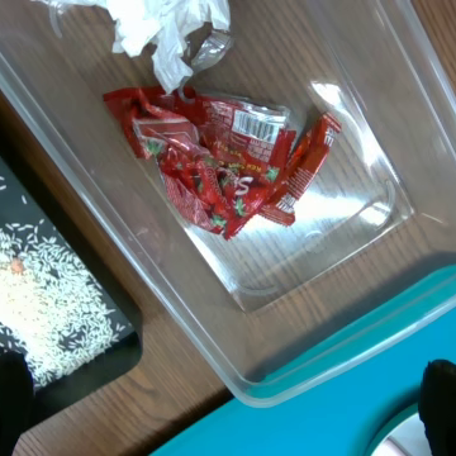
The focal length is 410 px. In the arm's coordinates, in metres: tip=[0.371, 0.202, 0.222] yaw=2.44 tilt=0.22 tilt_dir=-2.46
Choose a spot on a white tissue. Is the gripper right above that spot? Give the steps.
White tissue: pixel (153, 20)
Spot straight below the gripper: (213, 208)
Error right in the picture: about -0.035 m
Error up in the picture: about 0.116 m
Picture right, in the arm's axes = (cos(yaw), sin(yaw)) = (cos(2.44), sin(2.44)) = (-0.764, 0.645)
Picture up, in the arm's axes = (-sin(yaw), cos(yaw)) = (-0.645, -0.764)
Move = error right * picture right + error up * picture up = -0.035 * (-0.764, 0.645) + 0.116 * (-0.645, -0.764) = (-0.048, -0.111) m
New position = tip + move = (0.371, 0.202) + (-0.048, -0.111) = (0.323, 0.091) m
Length of the move = sqrt((-0.048)^2 + (-0.111)^2) = 0.121 m
Lined up (within 0.02 m)? 0.121 >= 0.02, so no
